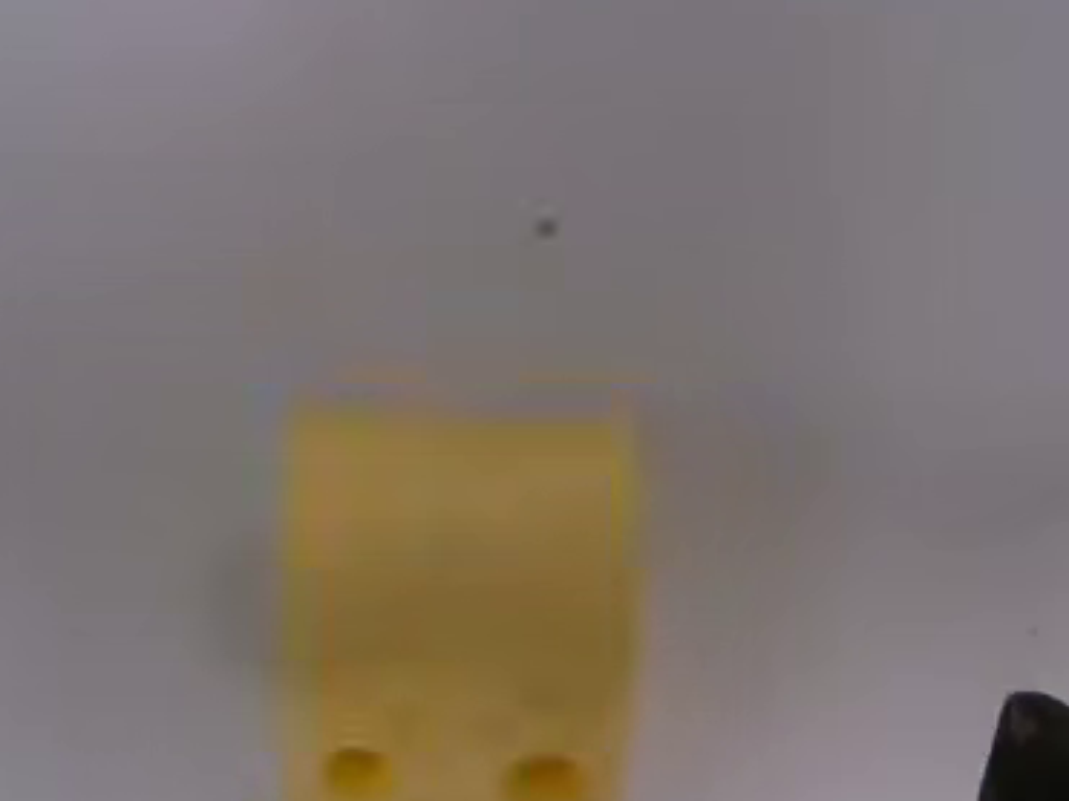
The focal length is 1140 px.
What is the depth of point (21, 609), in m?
0.121
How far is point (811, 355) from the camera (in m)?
0.103
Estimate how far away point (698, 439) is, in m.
0.108
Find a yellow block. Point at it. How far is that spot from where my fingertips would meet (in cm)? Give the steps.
Where the fingertips would meet: at (438, 765), depth ≈ 9.5 cm
Yellow block: at (462, 551), depth ≈ 9.6 cm
Forward = object depth − fingertip depth = 9.6 − 9.5 = 0.1 cm
Right of the fingertips ≈ 0.2 cm
Down from the fingertips ≈ -1.8 cm
Straight-line distance = √(forward² + right² + down²) = √(0.1² + 0.2² + (-1.8)²) = 1.8 cm
